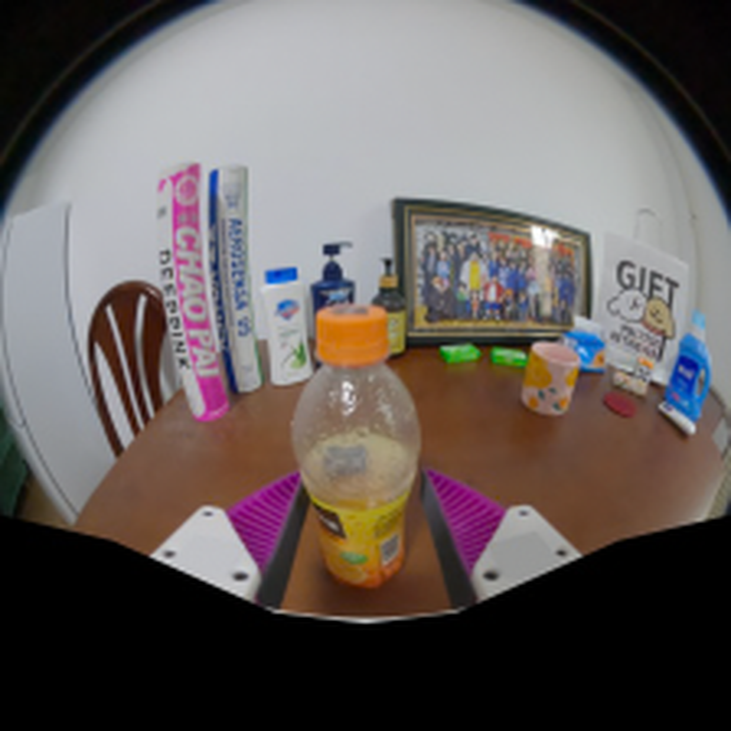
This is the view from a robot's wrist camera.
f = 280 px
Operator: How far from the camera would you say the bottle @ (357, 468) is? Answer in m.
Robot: around 0.117 meters
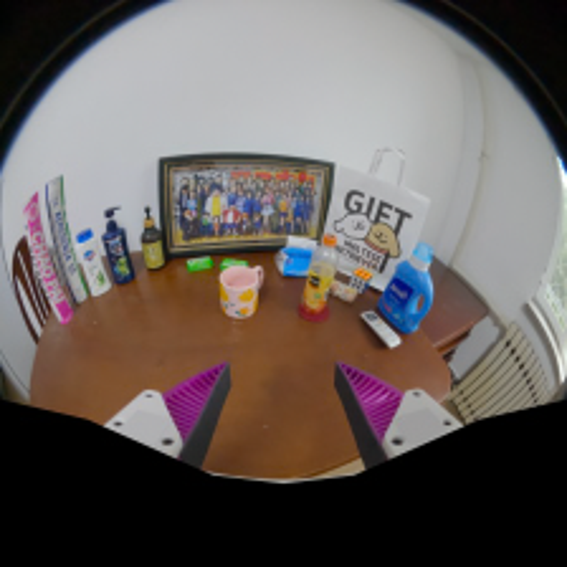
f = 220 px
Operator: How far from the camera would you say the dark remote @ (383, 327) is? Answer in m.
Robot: around 0.546 meters
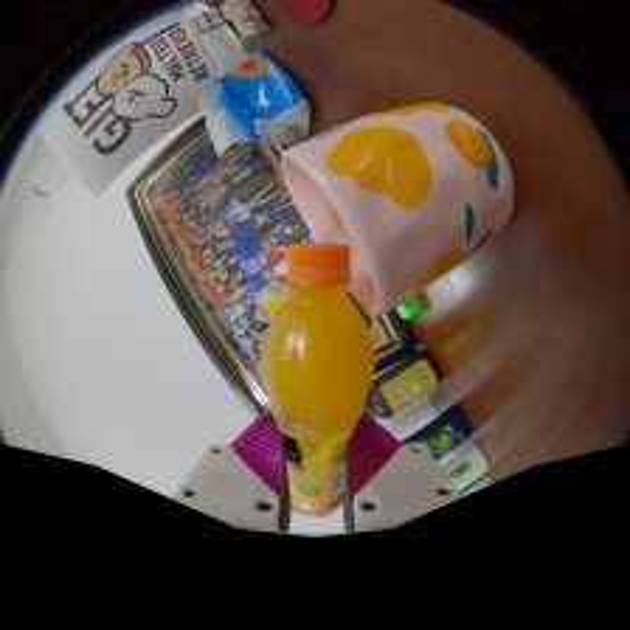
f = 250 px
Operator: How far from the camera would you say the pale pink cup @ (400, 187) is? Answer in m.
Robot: around 0.071 meters
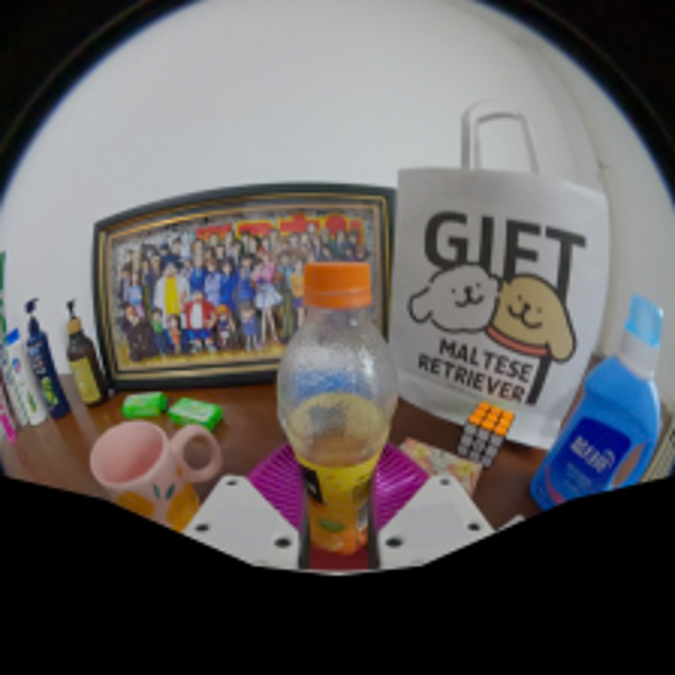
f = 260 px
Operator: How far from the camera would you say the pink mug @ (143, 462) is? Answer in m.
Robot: around 0.186 meters
